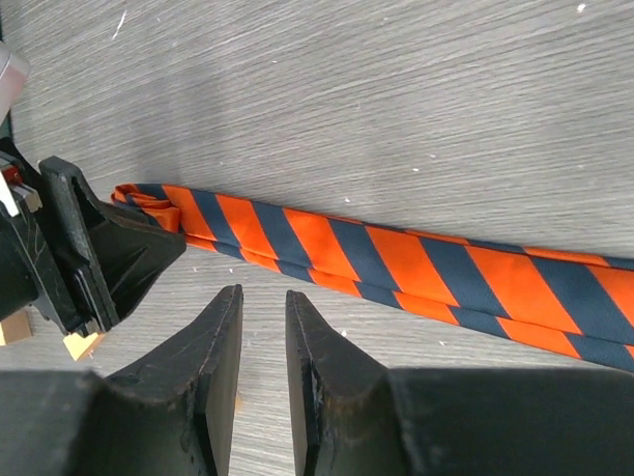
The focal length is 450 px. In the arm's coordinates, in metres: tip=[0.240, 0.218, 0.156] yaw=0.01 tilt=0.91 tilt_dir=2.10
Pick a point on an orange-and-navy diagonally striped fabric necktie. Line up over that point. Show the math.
Orange-and-navy diagonally striped fabric necktie: pixel (610, 311)
Going straight down, the gripper lands at: (387, 254)
Gap right in the image ≈ 0.108 m
Gap up in the image ≈ -0.019 m
Image right, in the arm's axes = (cos(yaw), sin(yaw)) = (cos(0.01), sin(0.01)) = (1.000, 0.010)
Image up, in the arm's axes = (-sin(yaw), cos(yaw)) = (-0.010, 1.000)
Move = gap right · image right + gap up · image up = 0.108 · (1.000, 0.010) + (-0.019) · (-0.010, 1.000) = (0.108, -0.018) m
Goal = tip + move = (0.240, 0.218) + (0.108, -0.018) = (0.348, 0.200) m
Length of the move = √(0.108² + (-0.018)²) = 0.109 m
Lined up to begin with (within 0.02 m)? 0.109 ≥ 0.02, so no
